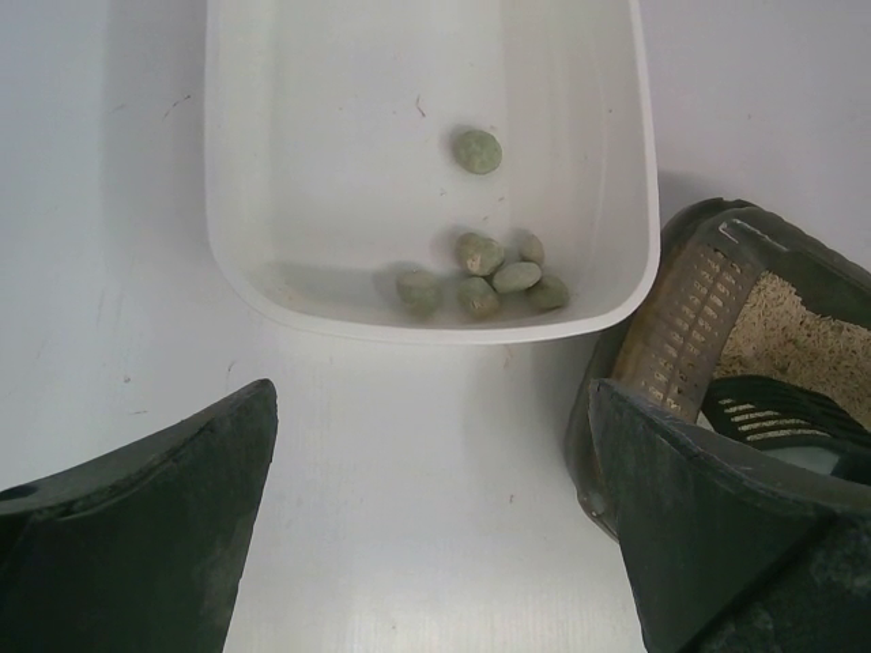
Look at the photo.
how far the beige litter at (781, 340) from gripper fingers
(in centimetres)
39.6 centimeters.
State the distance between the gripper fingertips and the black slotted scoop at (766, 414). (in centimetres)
30.5 centimeters.
